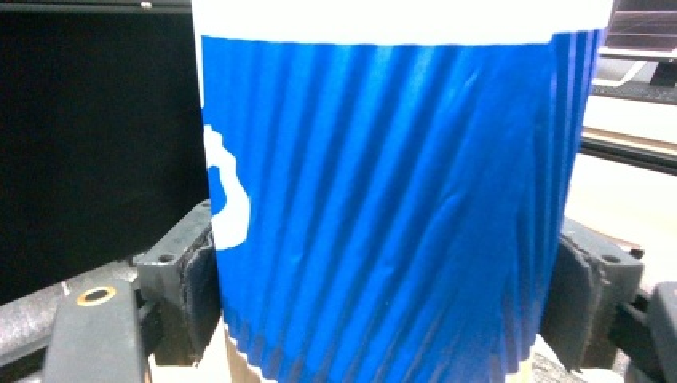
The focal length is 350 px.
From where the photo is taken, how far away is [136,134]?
3.711 ft

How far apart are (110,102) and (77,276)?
64.5 centimetres

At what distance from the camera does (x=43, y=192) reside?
1023 mm

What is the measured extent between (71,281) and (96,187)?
0.37 meters

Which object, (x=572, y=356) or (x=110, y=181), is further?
(x=110, y=181)

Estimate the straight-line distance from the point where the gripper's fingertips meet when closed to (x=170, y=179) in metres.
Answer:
1.33

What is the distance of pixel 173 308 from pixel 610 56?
186.5cm

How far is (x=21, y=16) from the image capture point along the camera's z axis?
2.742 feet

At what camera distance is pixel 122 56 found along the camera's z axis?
39.63 inches

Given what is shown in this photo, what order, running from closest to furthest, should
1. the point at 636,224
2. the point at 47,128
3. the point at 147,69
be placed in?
the point at 47,128
the point at 147,69
the point at 636,224

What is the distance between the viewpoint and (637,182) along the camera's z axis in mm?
1141

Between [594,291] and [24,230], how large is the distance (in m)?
1.39

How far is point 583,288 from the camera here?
0.07 m

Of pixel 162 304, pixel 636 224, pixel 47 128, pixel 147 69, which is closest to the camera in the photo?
pixel 162 304

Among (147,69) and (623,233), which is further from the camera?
(623,233)

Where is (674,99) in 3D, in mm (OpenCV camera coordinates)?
(1159, -315, 1190)

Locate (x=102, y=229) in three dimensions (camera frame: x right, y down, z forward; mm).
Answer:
(-816, 132, 1197)

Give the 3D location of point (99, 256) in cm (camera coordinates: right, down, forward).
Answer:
(-85.1, 23.3, 123.2)

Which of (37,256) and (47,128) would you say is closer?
(47,128)

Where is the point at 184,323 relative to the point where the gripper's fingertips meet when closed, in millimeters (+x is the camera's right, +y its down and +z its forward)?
(-39, 19, -45)

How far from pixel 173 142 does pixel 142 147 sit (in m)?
0.10

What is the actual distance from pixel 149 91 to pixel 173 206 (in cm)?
45.1

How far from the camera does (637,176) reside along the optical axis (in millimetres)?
1137

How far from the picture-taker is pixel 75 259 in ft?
3.87

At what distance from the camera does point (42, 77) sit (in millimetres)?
905

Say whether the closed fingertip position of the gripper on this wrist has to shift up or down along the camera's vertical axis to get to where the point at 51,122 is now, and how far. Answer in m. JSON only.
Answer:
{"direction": "up", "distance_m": 0.200}

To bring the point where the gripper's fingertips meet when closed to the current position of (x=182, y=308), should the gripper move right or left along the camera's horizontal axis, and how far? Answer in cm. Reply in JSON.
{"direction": "left", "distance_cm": 3.9}
